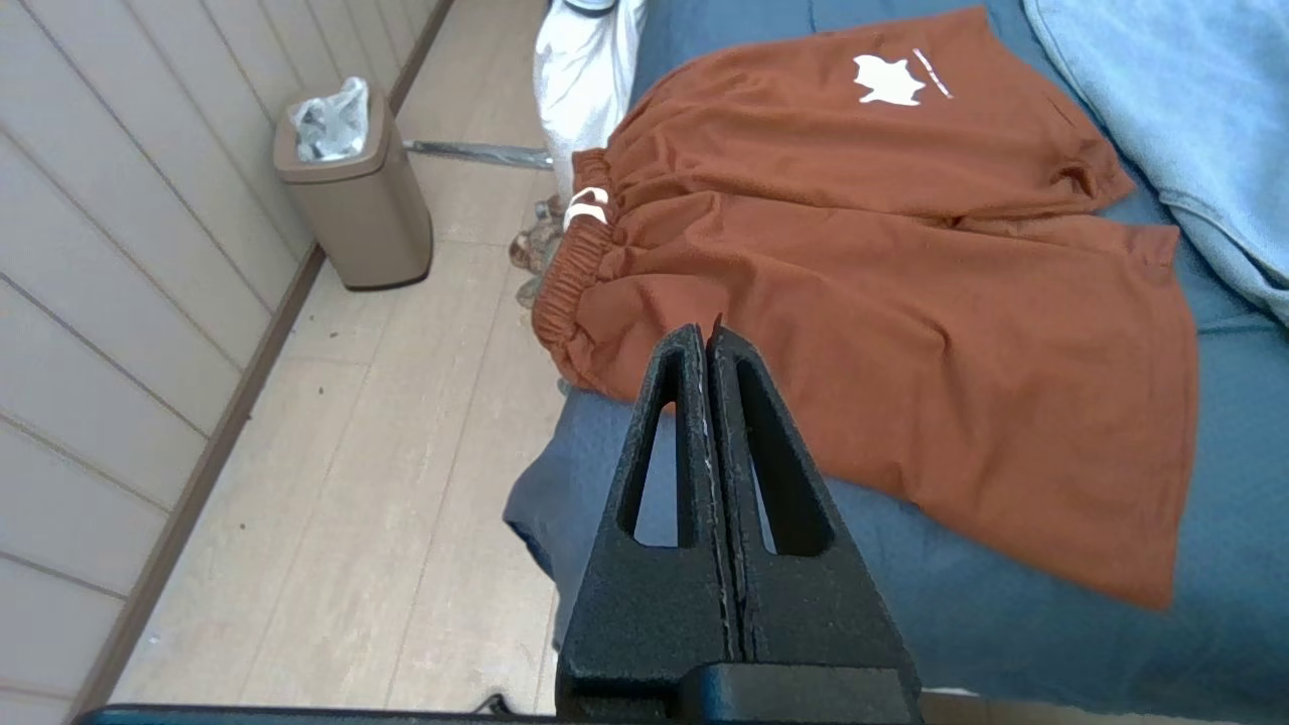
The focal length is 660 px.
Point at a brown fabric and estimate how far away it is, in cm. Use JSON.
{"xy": [960, 313], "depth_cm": 45.9}
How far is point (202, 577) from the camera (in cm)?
99.4
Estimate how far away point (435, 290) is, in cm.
125.4
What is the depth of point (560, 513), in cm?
48.1
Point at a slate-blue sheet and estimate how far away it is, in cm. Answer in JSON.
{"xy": [1013, 635], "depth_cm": 42.0}
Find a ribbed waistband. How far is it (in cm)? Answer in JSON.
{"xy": [588, 238], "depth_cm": 51.8}
